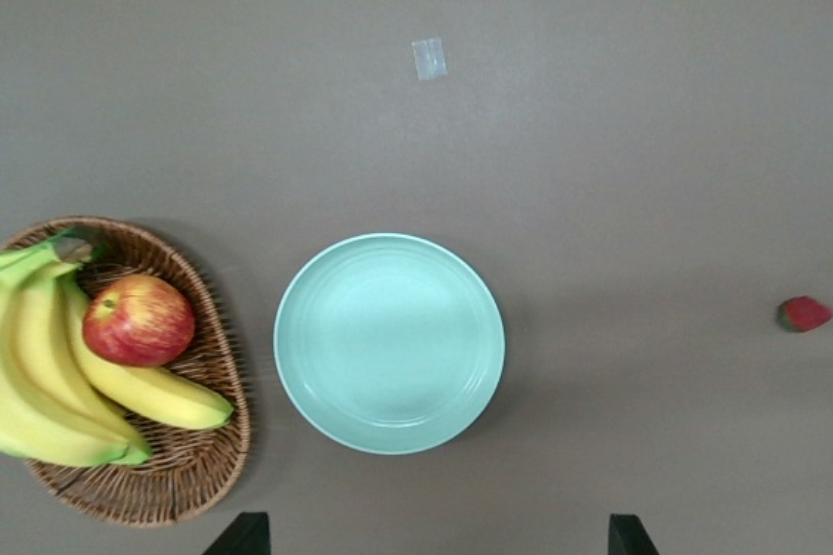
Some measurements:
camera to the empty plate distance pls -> 0.514 m
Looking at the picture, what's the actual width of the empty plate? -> 0.200 m
